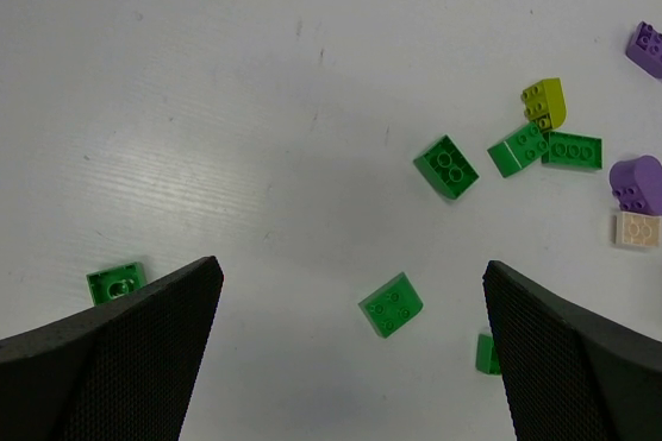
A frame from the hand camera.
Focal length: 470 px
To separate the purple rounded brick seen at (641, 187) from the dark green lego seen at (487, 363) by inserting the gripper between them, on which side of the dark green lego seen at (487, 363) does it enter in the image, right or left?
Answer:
right
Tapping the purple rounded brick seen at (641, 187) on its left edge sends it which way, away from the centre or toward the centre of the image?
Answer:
away from the centre
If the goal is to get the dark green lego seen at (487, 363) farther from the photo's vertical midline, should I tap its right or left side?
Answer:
left
